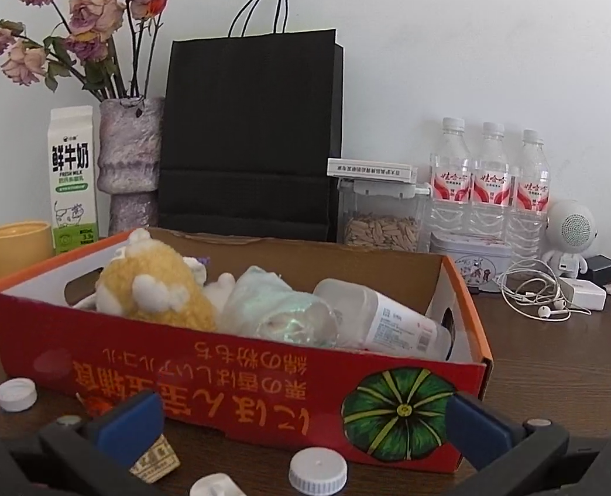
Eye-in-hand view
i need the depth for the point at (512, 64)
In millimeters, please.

580 mm.

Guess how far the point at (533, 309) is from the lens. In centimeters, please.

46.6 cm.

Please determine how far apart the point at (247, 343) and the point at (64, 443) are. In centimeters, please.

13.6 cm.

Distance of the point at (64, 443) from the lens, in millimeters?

71 mm.

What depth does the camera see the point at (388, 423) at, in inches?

7.9 in.

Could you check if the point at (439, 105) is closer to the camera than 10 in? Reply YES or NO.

NO.

